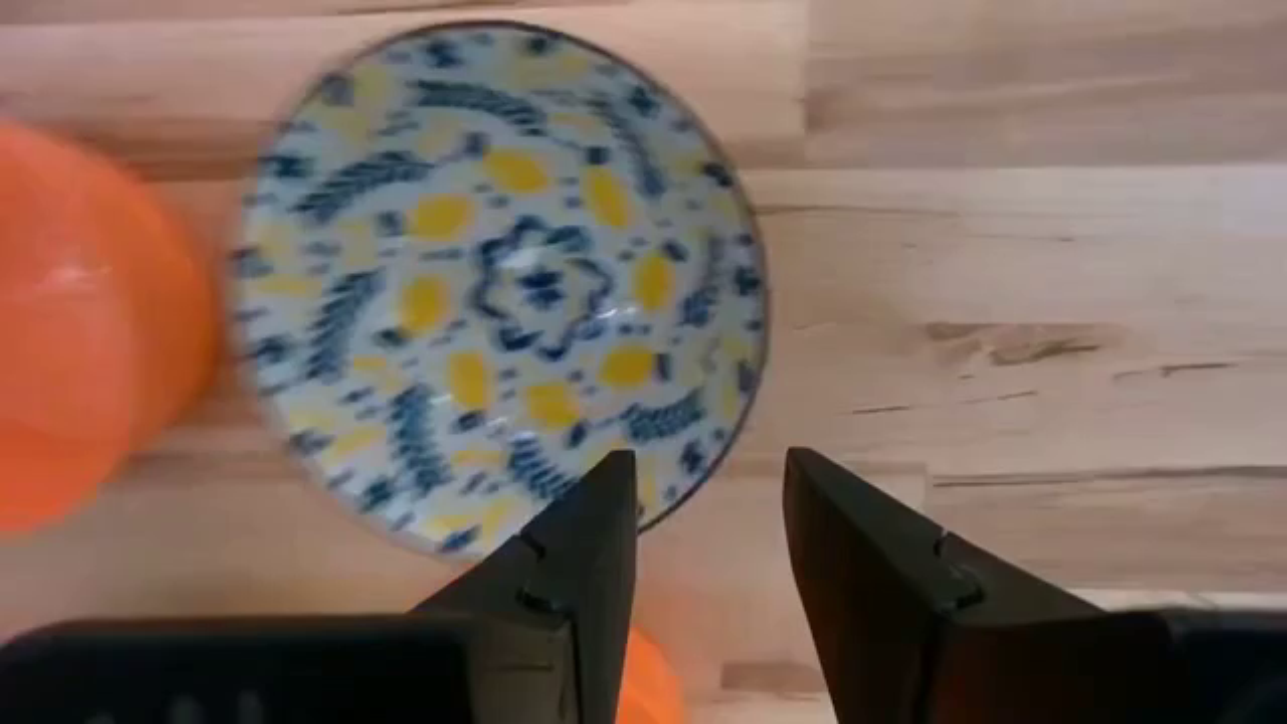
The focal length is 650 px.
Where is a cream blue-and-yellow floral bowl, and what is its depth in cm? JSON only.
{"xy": [503, 302], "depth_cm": 18.5}
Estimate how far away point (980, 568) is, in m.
0.065
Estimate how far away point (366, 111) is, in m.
0.144
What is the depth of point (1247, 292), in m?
0.184
